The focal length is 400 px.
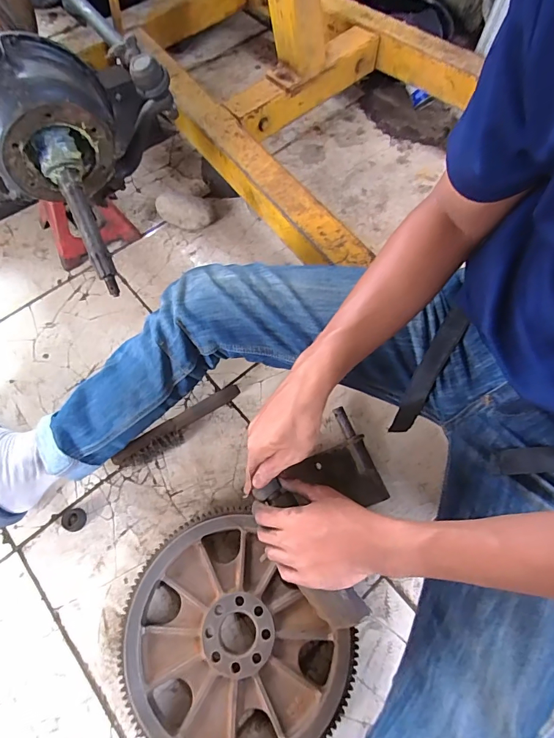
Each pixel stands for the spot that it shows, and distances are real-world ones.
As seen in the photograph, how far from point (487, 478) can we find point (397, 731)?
0.26 meters

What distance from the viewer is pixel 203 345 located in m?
0.53

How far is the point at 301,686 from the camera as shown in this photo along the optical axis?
0.53 m

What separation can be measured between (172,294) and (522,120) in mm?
416

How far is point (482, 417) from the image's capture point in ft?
1.35

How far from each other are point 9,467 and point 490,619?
643mm

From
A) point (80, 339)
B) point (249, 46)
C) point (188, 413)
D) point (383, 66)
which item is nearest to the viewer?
point (188, 413)

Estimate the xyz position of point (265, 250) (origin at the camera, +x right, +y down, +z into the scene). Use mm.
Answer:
(-26, -257, 870)

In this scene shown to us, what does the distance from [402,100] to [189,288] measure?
2.847ft

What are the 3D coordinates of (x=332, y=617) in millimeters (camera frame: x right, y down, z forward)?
(58, 260, 419)

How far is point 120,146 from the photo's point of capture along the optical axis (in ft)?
3.12

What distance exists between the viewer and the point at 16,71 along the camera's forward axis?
481 millimetres

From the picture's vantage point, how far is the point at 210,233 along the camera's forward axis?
890 mm

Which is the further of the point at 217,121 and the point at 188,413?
the point at 217,121

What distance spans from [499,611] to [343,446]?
0.32 meters

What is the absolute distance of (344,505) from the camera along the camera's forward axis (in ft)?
1.29

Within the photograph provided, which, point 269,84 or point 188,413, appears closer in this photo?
point 188,413

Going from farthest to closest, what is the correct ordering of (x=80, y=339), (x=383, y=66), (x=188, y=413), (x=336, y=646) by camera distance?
(x=383, y=66), (x=80, y=339), (x=188, y=413), (x=336, y=646)

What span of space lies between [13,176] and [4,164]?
0.057 feet

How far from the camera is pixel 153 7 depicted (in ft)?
3.08

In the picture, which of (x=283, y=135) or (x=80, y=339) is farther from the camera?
(x=283, y=135)

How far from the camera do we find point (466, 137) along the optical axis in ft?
1.00

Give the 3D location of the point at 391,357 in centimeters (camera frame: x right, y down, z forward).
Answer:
(13.8, -1.4, 48.7)
